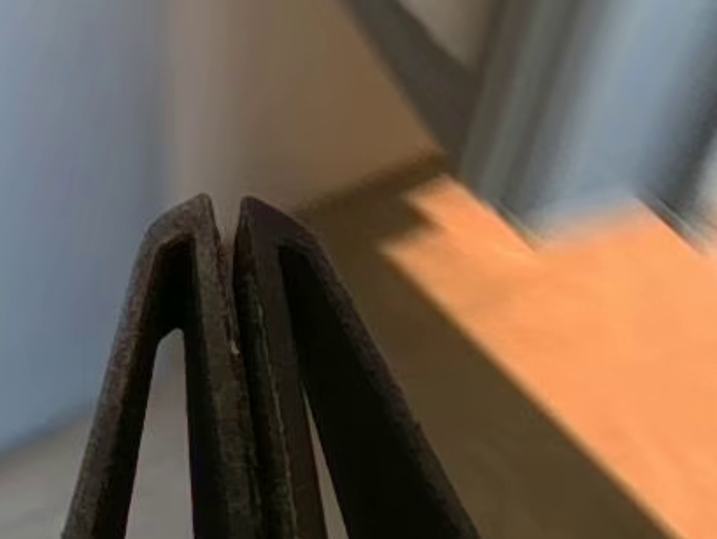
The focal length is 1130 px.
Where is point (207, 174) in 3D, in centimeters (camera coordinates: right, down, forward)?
(-15.8, -9.8, 115.7)

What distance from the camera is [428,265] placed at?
55.72 inches

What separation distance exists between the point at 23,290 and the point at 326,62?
0.402 meters

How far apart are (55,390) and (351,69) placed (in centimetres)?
45.8

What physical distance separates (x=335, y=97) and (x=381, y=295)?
0.257 m

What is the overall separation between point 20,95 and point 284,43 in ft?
1.120

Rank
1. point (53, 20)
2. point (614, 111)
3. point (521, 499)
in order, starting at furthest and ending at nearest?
point (521, 499), point (53, 20), point (614, 111)

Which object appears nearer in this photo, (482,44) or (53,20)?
(482,44)

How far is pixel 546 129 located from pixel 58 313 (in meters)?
0.828

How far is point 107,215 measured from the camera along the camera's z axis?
100.9 centimetres

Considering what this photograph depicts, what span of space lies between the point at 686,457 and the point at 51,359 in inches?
26.64

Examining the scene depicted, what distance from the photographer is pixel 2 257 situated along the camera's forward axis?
3.139 ft

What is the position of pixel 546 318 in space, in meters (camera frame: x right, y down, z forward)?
(0.207, 0.055, 1.385)

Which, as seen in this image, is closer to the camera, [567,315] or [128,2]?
[128,2]

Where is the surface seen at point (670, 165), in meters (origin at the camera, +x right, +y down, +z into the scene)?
(0.080, -0.028, 0.323)

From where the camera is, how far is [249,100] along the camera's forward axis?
1151 mm

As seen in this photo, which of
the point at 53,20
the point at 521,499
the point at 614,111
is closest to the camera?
the point at 614,111

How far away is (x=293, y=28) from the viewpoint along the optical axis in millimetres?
1125

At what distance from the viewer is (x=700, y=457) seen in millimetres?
1287

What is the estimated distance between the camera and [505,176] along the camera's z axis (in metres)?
0.316

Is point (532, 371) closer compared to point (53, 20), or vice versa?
point (53, 20)

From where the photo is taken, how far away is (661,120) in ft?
1.013

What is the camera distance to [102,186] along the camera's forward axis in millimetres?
982
